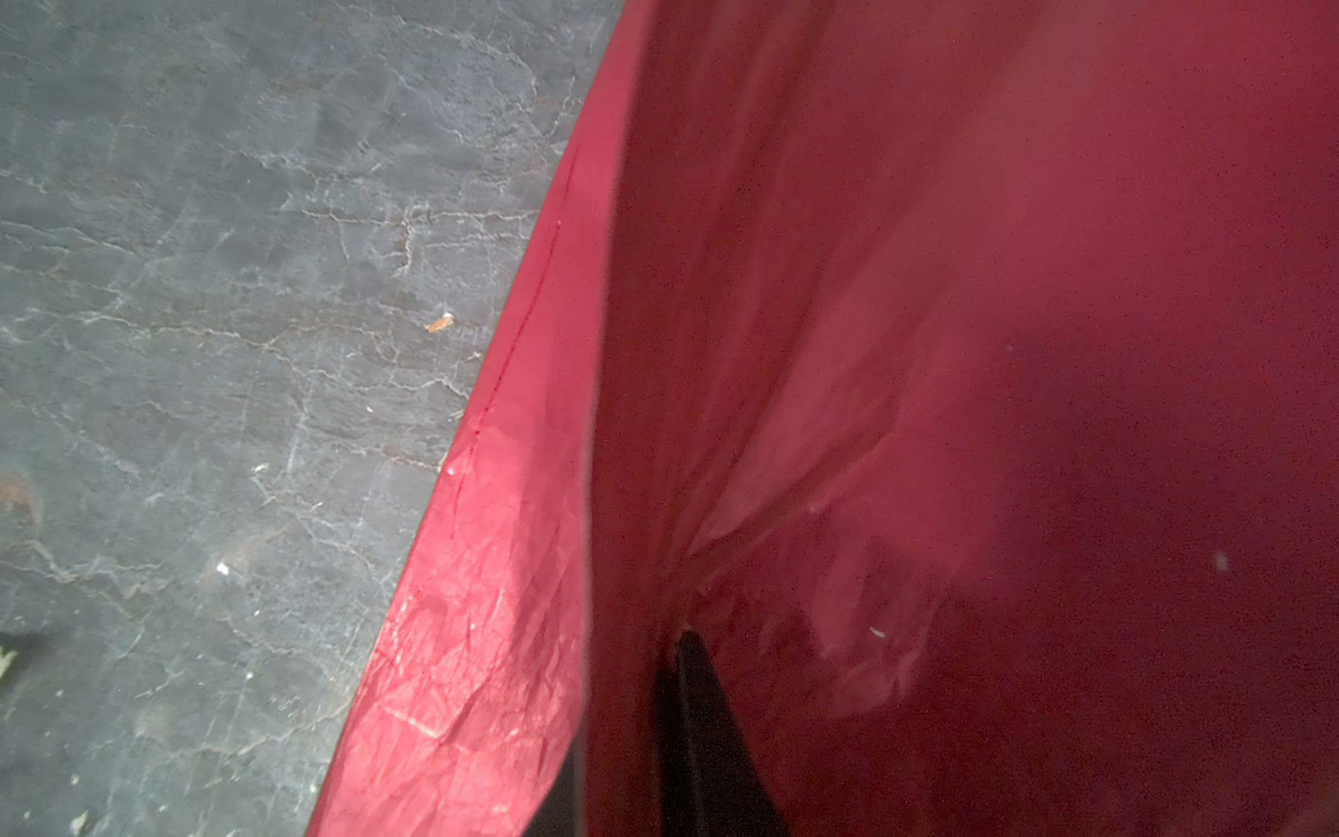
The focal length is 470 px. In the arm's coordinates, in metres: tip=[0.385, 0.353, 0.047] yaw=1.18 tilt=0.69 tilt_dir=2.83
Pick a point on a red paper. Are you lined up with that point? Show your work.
Red paper: at (987, 329)
Spot straight below the gripper: (660, 630)
Error right in the picture ≈ 0.087 m
Error up in the picture ≈ 0.074 m
Picture right, in the arm's axes = (cos(yaw), sin(yaw)) = (cos(1.18), sin(1.18)) = (0.381, 0.925)
Picture up, in the arm's axes = (-sin(yaw), cos(yaw)) = (-0.925, 0.381)
Move = error right · picture right + error up · picture up = 0.087 · (0.381, 0.925) + 0.074 · (-0.925, 0.381) = (-0.035, 0.109) m
Target = tip + move = (0.385, 0.353) + (-0.035, 0.109) = (0.350, 0.462) m
Length of the move = √((-0.035)² + 0.109²) = 0.114 m
Lined up (within 0.02 m)? 0.114 ≥ 0.02, so no
